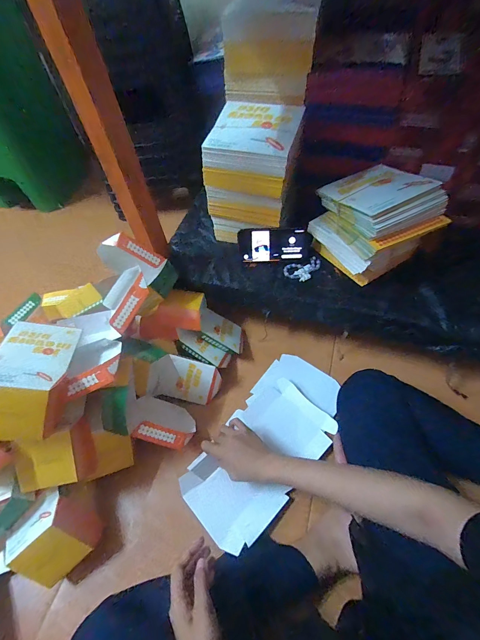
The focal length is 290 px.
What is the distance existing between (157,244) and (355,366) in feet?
1.776

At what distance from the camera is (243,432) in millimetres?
566

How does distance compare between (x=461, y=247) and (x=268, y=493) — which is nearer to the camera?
(x=268, y=493)

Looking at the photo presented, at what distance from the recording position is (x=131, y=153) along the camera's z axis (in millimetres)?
525

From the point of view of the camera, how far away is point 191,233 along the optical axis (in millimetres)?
785

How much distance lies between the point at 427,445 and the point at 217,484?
0.412 metres

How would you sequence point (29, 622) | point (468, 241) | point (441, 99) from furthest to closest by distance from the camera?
point (468, 241) > point (441, 99) > point (29, 622)

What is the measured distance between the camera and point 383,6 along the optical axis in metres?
0.584

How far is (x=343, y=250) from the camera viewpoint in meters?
0.631

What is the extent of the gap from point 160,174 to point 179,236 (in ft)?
1.430

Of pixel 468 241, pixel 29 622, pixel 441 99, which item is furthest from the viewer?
pixel 468 241

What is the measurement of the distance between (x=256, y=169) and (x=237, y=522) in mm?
673

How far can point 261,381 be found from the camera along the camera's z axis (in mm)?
692

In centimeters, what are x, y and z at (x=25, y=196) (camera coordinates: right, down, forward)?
(-81.7, -46.8, 111.6)

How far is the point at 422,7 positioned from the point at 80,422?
97.0cm

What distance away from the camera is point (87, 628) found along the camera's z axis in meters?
0.413

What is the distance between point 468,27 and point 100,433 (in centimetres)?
95.5

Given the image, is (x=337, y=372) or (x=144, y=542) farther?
(x=337, y=372)

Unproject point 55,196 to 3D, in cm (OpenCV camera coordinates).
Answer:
(-71.2, -47.4, 113.0)

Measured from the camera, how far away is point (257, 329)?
2.553ft

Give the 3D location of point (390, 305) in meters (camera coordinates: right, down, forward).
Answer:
(0.318, -0.032, 0.621)

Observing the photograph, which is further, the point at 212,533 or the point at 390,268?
the point at 390,268

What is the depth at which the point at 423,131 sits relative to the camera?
0.609 metres
